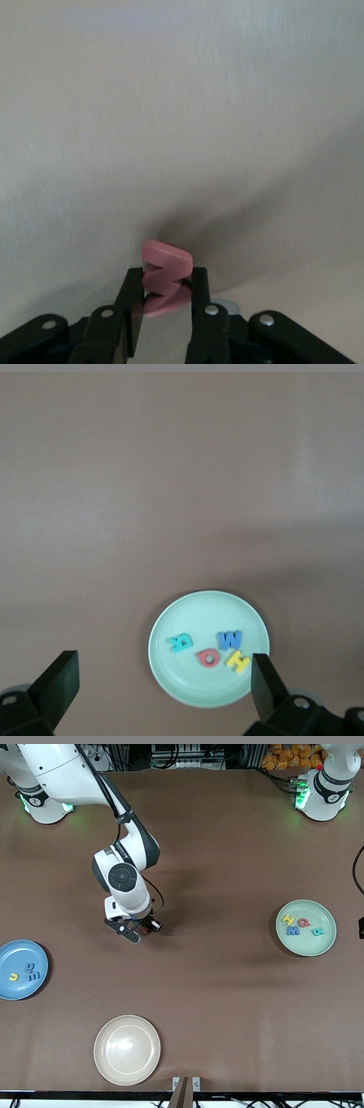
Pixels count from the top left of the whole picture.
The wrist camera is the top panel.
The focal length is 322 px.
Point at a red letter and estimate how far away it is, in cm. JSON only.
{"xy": [164, 276], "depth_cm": 14.4}
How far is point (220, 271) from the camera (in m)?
0.166
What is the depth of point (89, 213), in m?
0.164
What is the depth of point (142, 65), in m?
0.153
